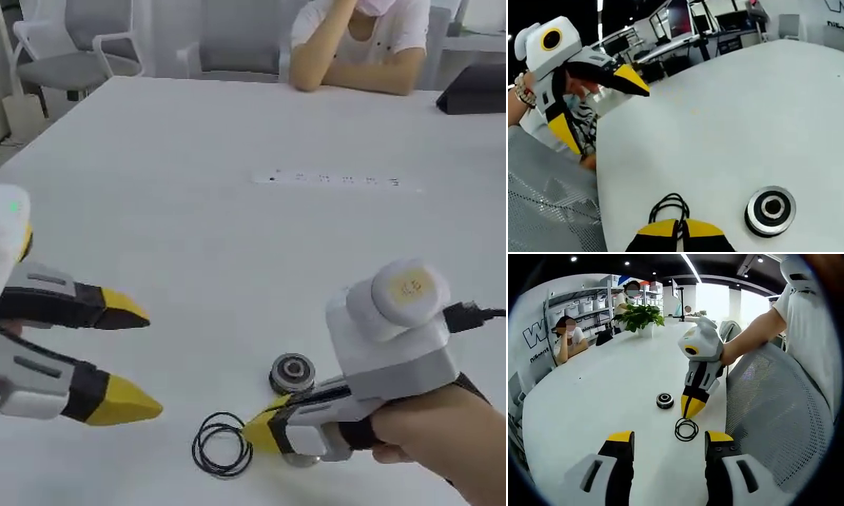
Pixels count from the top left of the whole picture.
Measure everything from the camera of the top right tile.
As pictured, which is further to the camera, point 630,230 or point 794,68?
point 794,68

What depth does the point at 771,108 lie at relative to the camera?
0.677ft

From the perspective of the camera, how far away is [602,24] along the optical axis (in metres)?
3.461

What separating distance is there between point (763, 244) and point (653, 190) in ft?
0.422

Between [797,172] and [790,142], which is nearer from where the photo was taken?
[797,172]

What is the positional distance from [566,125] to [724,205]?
0.532 ft

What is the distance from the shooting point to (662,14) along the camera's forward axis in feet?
12.944

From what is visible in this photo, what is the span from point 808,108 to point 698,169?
195 mm

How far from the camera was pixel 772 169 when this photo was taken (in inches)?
5.18

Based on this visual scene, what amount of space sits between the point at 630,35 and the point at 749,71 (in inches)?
197.37

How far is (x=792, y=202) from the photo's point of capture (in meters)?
0.082

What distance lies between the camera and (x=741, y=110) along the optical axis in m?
0.229

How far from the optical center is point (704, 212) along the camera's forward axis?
12.4cm

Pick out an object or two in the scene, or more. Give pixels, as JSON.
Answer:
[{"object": "rings", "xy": [668, 208]}]

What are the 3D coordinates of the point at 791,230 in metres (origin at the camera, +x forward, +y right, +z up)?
(0.077, 0.093, -0.081)

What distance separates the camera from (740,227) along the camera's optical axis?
0.329 ft

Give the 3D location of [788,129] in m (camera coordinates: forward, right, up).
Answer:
(0.162, 0.144, -0.001)

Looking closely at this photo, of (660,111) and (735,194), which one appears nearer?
(735,194)
